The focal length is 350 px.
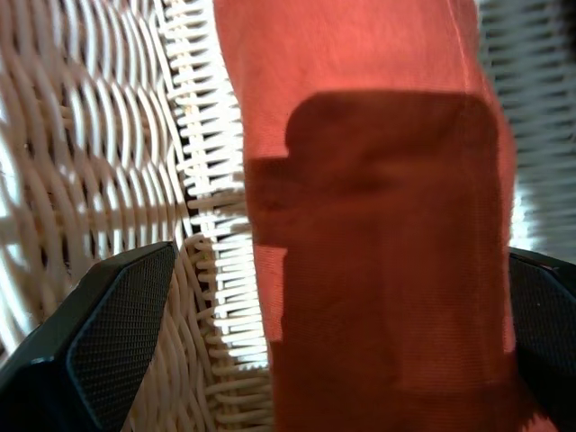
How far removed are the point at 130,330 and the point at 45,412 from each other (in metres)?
0.02

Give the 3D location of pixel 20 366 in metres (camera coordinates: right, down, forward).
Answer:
(-0.042, 0.023, 0.056)

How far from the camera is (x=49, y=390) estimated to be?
57 millimetres

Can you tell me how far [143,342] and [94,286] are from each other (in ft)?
0.07

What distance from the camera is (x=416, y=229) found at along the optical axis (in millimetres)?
88

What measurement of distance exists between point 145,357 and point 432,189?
83 mm

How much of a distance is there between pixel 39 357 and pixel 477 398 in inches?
3.62

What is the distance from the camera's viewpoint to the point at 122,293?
7.7 cm

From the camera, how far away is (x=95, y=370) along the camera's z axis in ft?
0.21

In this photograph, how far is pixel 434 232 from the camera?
0.09 m

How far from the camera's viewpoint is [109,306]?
7.1cm

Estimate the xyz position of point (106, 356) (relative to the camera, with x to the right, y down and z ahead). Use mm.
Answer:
(-35, 27, 69)

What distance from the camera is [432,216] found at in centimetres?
8.8

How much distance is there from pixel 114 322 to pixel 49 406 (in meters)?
0.02

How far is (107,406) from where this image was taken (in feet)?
0.23

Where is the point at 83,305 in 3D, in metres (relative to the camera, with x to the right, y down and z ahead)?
(-0.039, 0.017, 0.068)

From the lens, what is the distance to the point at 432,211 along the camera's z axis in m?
0.09
